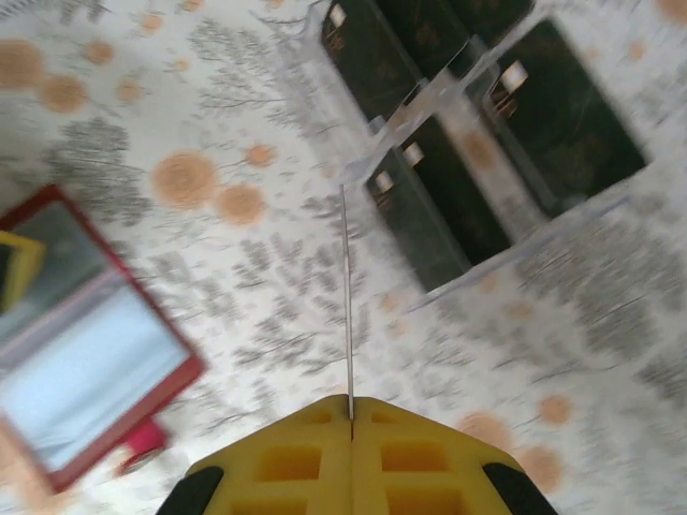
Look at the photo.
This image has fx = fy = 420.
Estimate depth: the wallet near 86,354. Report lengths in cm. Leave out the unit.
25.2
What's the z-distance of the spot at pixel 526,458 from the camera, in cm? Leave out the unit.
26.6
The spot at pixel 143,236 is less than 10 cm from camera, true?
no
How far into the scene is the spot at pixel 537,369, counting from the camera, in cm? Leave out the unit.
27.9
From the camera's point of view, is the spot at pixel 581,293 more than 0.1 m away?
yes
